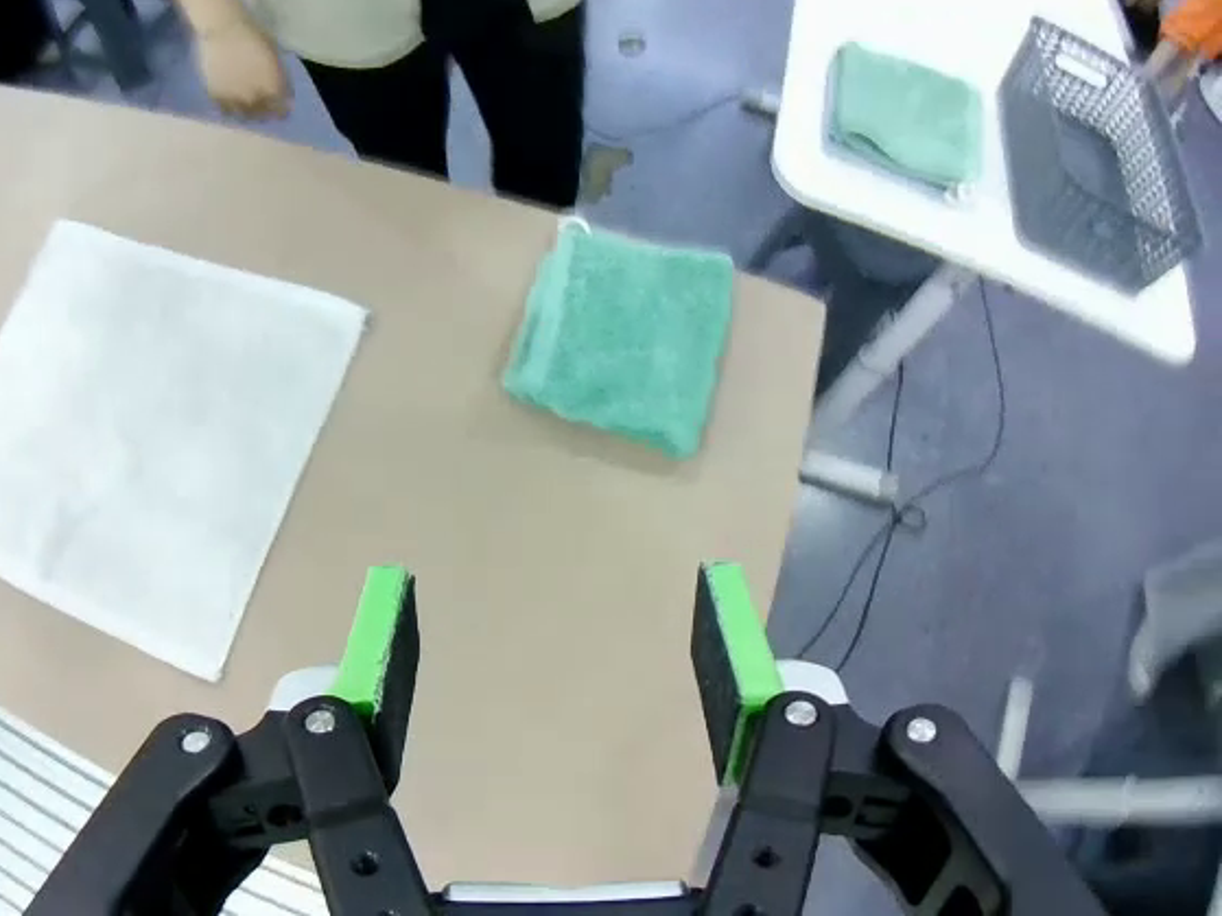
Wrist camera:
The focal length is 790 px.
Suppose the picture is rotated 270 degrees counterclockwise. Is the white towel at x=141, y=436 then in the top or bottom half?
top
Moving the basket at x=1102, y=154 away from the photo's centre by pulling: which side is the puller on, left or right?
right
